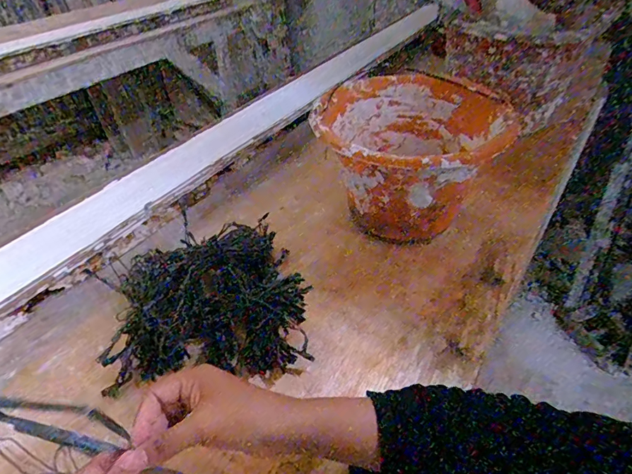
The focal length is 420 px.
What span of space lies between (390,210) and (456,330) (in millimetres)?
168

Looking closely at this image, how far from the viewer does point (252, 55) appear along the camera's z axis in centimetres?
223.0

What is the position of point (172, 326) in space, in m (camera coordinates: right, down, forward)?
(-0.154, 0.096, 0.452)

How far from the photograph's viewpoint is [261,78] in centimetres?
232.7

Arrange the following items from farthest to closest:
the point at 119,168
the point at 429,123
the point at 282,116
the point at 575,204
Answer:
the point at 119,168
the point at 282,116
the point at 429,123
the point at 575,204

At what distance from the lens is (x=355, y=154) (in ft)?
1.554

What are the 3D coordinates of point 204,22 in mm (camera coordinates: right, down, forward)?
(-460, -885, 1733)

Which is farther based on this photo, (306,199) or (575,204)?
(306,199)

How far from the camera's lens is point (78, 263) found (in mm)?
508

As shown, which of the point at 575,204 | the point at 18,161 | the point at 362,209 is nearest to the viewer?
the point at 575,204

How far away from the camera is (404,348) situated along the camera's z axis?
0.461 meters

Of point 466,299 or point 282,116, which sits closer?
point 466,299

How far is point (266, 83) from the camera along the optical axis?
91.51 inches

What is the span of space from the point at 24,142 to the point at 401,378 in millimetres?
2387

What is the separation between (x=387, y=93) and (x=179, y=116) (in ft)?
5.728

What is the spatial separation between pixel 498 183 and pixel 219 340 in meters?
0.372

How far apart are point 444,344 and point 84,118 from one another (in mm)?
2441

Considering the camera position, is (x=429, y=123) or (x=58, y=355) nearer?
(x=58, y=355)

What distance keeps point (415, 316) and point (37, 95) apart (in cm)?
132.6

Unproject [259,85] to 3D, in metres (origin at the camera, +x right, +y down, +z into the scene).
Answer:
(-0.317, -0.856, 2.372)

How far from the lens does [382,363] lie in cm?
45.0

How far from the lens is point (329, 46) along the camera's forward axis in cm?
186.7

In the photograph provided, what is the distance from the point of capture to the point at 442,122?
634mm
